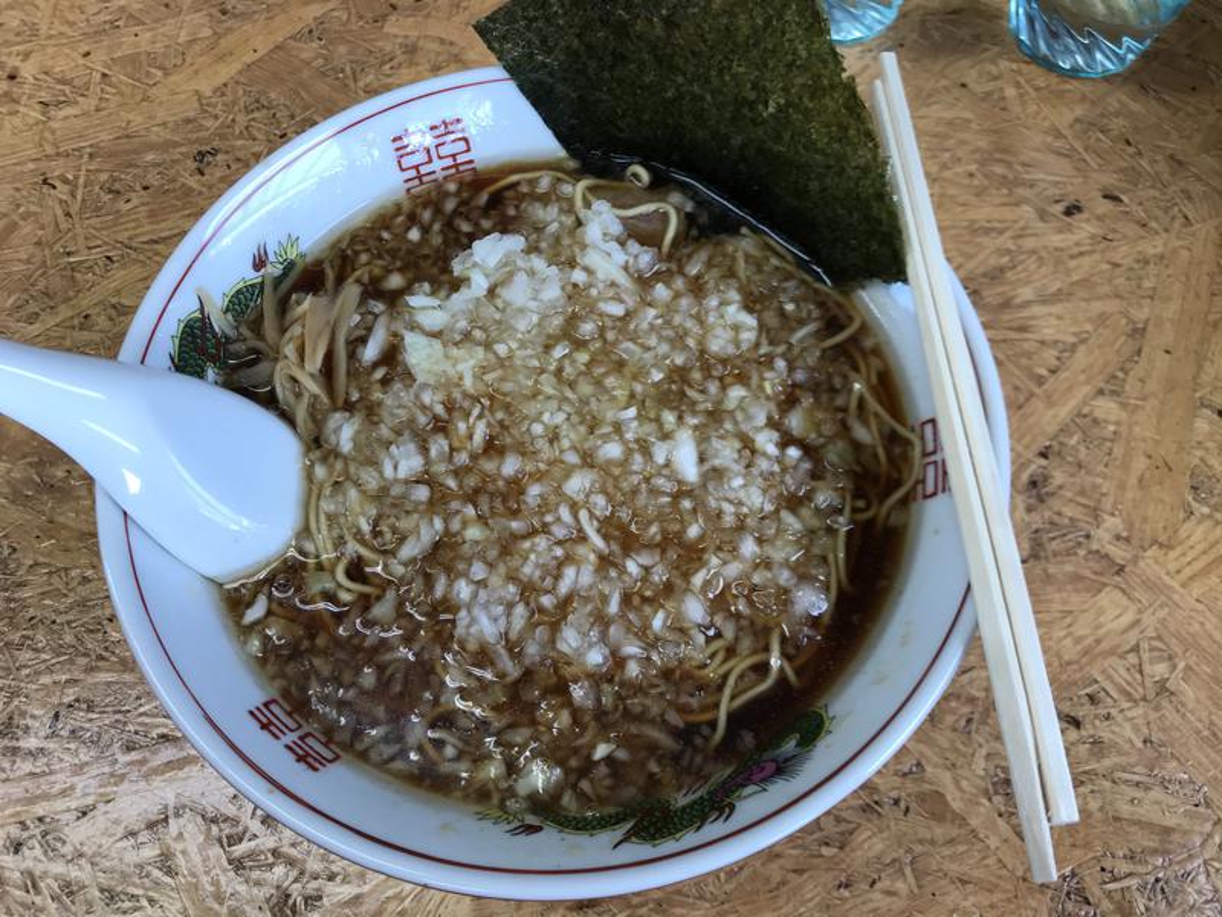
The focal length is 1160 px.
width (the wooden chopsticks at (982,505)) = 0.011 metres
measured distance the white ceramic bowl at (397,809) to the wooden chopsticks at (982,505) = 0.162 metres
range to the white ceramic bowl at (397,809) = 0.291 metres
the wooden chopsticks at (982,505) z-depth = 0.281 metres
